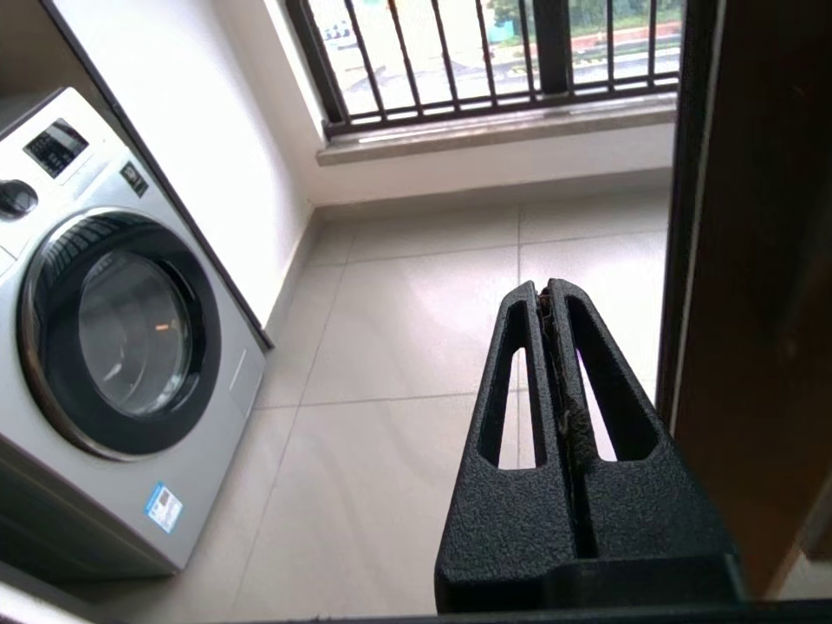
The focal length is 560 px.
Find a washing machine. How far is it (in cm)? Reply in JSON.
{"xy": [106, 360], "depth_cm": 106.4}
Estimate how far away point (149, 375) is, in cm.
118.2
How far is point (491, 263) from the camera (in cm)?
178.0
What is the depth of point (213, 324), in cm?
134.3
